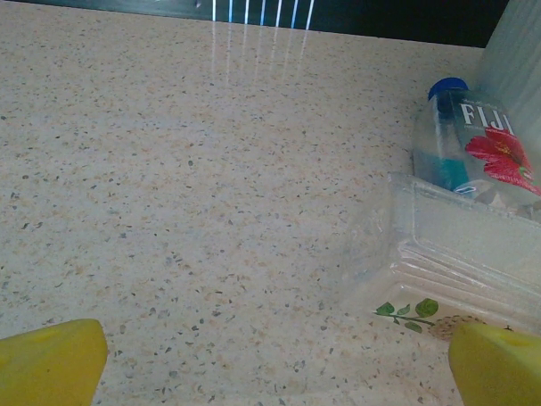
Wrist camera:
Along the gripper's pointing direction, would the FIJI bottle @ [472, 151] lie beyond a 30 cm advance?
Options: No | Yes

No

The FIJI bottle @ [472, 151] relative to the end effector axis, up/down, as seen from the wrist camera (centimeters)?

1.6 cm up

How far do I need to slide sideways to line up with the FIJI bottle @ [472, 151]?
Options: 11.0 cm right | 11.0 cm left

11.0 cm right

